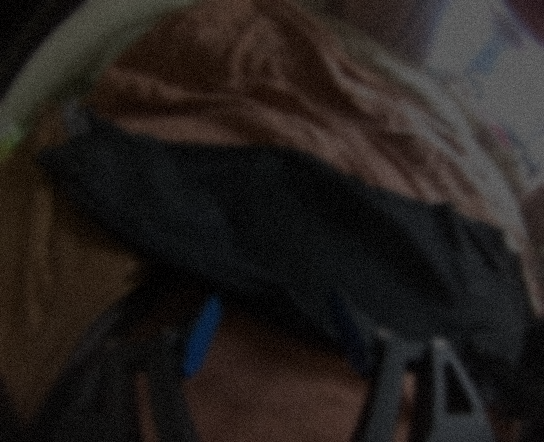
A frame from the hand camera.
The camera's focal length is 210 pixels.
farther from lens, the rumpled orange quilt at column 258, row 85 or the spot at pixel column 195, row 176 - The rumpled orange quilt at column 258, row 85.
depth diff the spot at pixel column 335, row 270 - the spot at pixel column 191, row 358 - 9.3 cm.
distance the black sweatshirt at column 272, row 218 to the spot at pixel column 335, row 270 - 6.4 cm.
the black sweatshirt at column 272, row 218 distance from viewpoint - 16.5 cm.
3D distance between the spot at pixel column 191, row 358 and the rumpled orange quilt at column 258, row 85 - 32.5 cm.
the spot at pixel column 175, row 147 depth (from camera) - 18.6 cm.
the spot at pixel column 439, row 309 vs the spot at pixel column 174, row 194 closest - The spot at pixel column 174, row 194.
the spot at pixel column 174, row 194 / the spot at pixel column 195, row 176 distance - 4.4 cm.
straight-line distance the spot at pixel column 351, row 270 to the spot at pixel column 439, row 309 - 11.9 cm.
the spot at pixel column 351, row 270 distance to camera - 16.1 cm.
